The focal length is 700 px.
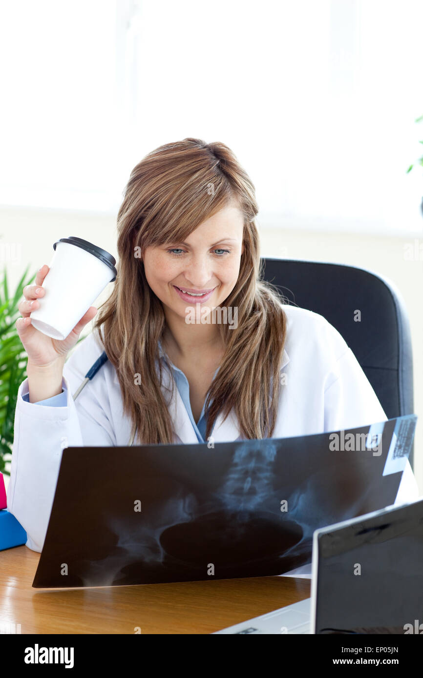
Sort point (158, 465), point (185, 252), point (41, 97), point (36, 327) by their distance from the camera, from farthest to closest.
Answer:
point (41, 97) > point (185, 252) > point (36, 327) > point (158, 465)

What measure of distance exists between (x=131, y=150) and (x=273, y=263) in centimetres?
150

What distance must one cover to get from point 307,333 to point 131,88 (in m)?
1.85

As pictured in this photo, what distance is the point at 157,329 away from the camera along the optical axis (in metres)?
1.43

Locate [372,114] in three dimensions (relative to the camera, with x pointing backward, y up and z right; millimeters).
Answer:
(-2738, 880, 632)

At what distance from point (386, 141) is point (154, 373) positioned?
181 cm

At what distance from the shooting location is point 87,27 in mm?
2785

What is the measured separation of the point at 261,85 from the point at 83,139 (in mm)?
749

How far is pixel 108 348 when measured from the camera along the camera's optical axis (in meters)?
1.39

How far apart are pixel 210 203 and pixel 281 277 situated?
339 millimetres

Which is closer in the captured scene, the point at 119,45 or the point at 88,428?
the point at 88,428

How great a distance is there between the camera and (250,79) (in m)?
2.80

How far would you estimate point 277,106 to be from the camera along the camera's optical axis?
110 inches

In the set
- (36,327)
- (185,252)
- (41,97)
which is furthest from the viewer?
(41,97)

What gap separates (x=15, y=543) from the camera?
1057mm

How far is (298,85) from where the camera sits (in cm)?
277

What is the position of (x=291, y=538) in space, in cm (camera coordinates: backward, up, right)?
(-83, -24, 10)

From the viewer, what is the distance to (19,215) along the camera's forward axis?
2752 mm

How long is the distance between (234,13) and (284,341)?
6.31 feet

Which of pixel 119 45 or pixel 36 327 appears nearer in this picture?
pixel 36 327

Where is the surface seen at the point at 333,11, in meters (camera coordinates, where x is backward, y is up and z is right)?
(-2.70, 1.26, 0.47)

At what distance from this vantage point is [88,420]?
1.34 m

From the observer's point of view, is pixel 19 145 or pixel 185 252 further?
pixel 19 145
